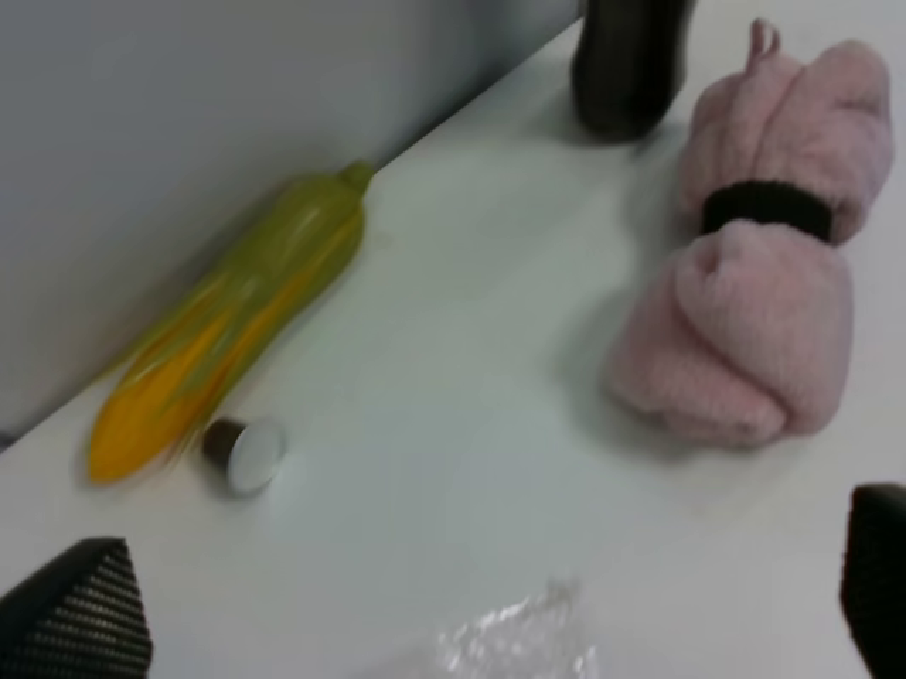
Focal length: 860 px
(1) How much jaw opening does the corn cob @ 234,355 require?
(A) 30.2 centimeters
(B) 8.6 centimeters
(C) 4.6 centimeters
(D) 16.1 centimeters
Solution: C
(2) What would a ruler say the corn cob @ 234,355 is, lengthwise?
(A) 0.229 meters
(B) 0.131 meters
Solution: A
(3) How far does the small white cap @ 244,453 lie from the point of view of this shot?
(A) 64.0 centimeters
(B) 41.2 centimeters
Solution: B
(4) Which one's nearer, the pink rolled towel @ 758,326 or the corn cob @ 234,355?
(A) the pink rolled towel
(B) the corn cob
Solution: A
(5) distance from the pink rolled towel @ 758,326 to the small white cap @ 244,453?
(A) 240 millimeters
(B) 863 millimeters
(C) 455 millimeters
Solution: A
